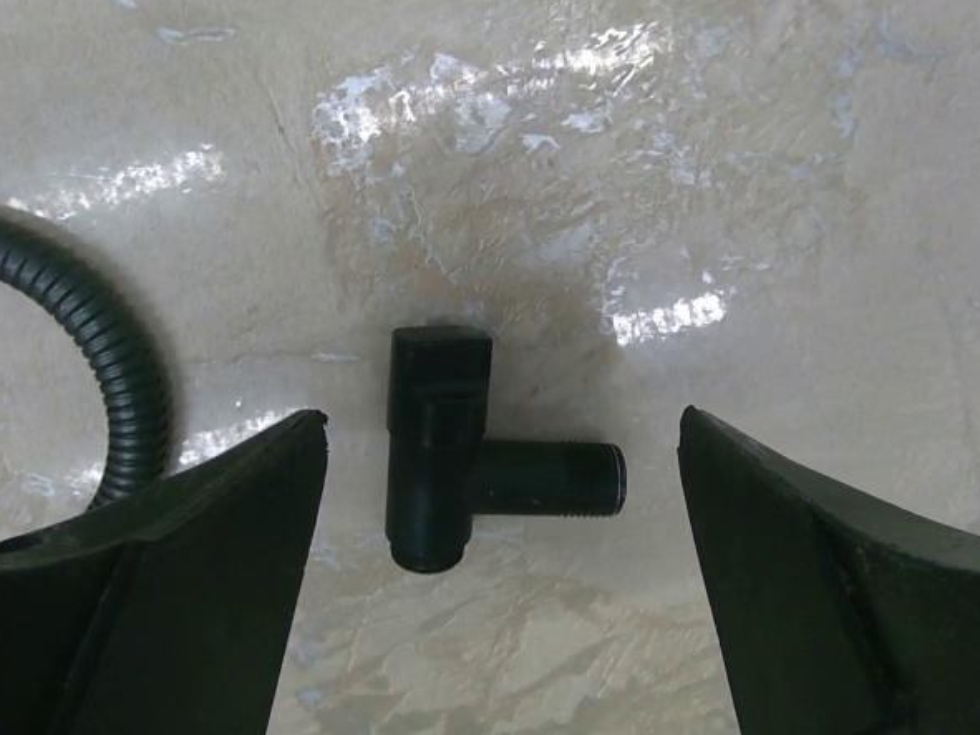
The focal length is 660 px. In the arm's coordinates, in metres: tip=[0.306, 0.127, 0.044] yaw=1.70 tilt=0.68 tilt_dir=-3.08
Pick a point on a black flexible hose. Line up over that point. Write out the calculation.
Black flexible hose: pixel (2, 249)
Spot straight below the gripper: (495, 388)
Error right in the image ≈ -0.117 m
Error up in the image ≈ 0.040 m
Image right, in the arm's axes = (cos(yaw), sin(yaw)) = (cos(1.70), sin(1.70)) = (-0.129, 0.992)
Image up, in the arm's axes = (-sin(yaw), cos(yaw)) = (-0.992, -0.129)
Move = error right × image right + error up × image up = -0.117 × (-0.129, 0.992) + 0.040 × (-0.992, -0.129) = (-0.025, -0.121) m
Target = tip + move = (0.306, 0.127) + (-0.025, -0.121) = (0.281, 0.006) m
Length of the move = √((-0.025)² + (-0.121)²) = 0.124 m
Already lined up (within 0.02 m)? 0.124 ≥ 0.02, so no
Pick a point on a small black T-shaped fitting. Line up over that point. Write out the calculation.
Small black T-shaped fitting: pixel (448, 477)
Spot straight below the gripper: (495, 388)
Error right in the image ≈ -0.012 m
Error up in the image ≈ -0.018 m
Image right, in the arm's axes = (cos(yaw), sin(yaw)) = (cos(1.70), sin(1.70)) = (-0.129, 0.992)
Image up, in the arm's axes = (-sin(yaw), cos(yaw)) = (-0.992, -0.129)
Move = error right × image right + error up × image up = -0.012 × (-0.129, 0.992) + (-0.018) × (-0.992, -0.129) = (0.019, -0.010) m
Target = tip + move = (0.306, 0.127) + (0.019, -0.010) = (0.325, 0.117) m
Length of the move = √(0.019² + (-0.010)²) = 0.021 m
Already lined up (within 0.02 m)? 0.021 ≥ 0.02, so no
